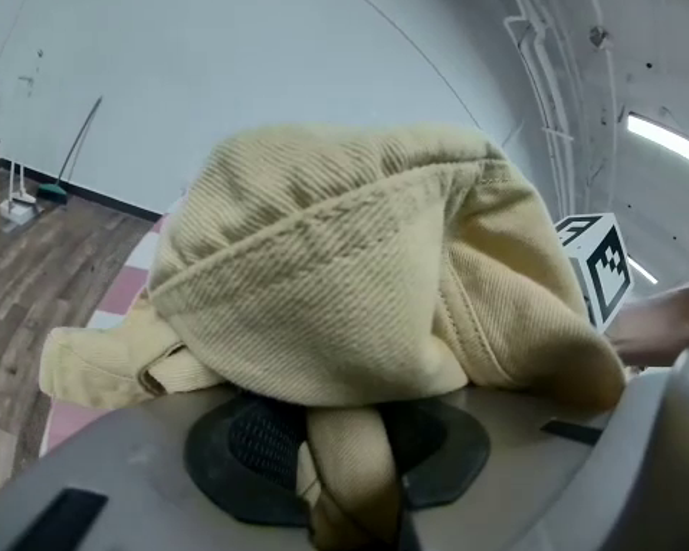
sensor-to-point at (255,112) distance: 108.4 centimetres
3D dist the point at (364,104) to the point at (255,112): 77.1 centimetres
spatial distance the point at (230,71) to the point at (272,115): 38.7 centimetres
deeper object, the point at (230,71) vs the point at (499,133): the point at (499,133)
closer: the point at (364,104) or the point at (184,117): the point at (184,117)
direct distance the point at (499,133)–the point at (184,117): 294.3 centimetres
